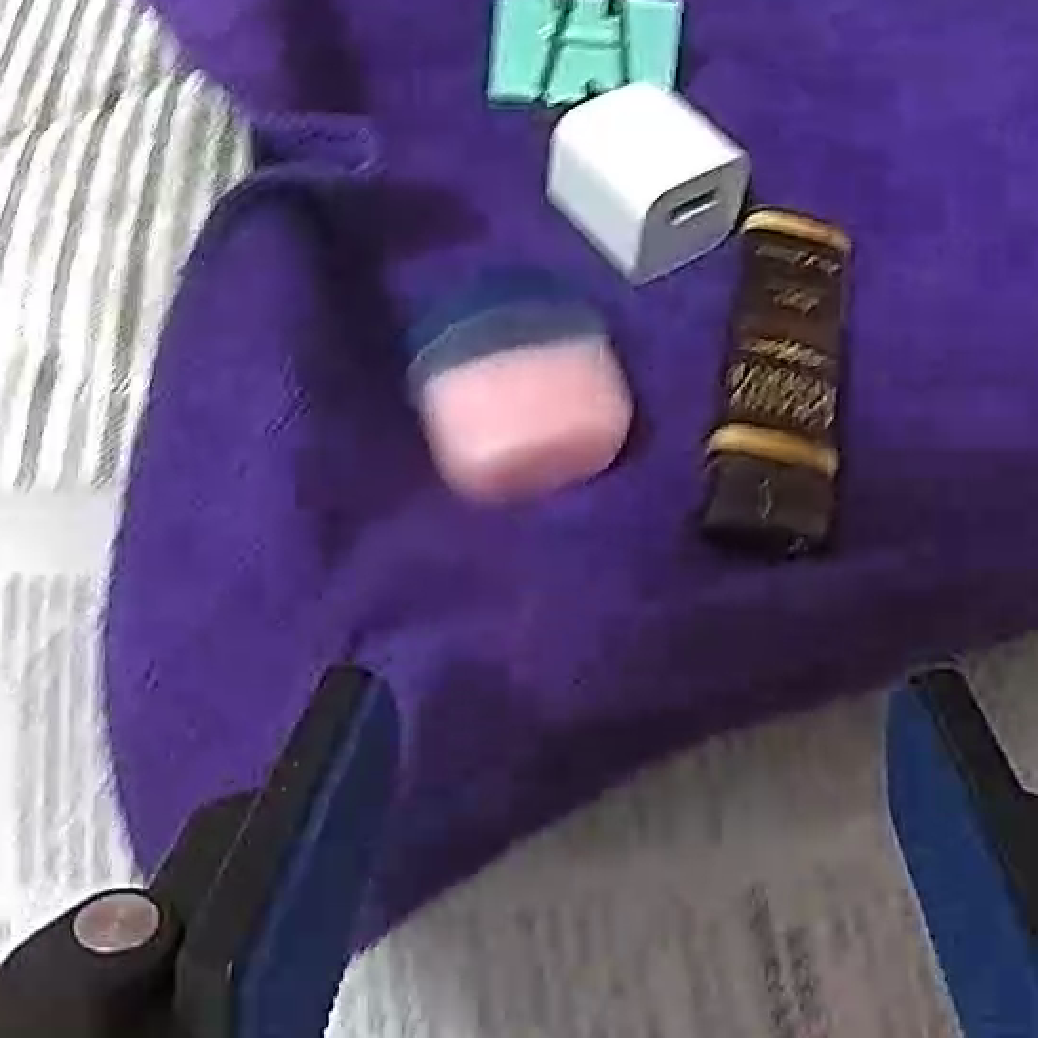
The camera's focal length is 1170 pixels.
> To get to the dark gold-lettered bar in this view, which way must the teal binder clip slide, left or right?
right
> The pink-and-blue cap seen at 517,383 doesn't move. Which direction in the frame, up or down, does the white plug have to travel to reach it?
down
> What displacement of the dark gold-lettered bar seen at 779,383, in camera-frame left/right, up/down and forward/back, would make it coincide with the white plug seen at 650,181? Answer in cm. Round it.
2 to the left / 4 up / 0 forward
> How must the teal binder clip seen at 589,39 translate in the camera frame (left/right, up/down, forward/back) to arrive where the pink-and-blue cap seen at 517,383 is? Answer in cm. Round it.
1 to the left / 8 down / 6 back
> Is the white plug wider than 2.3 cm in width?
yep
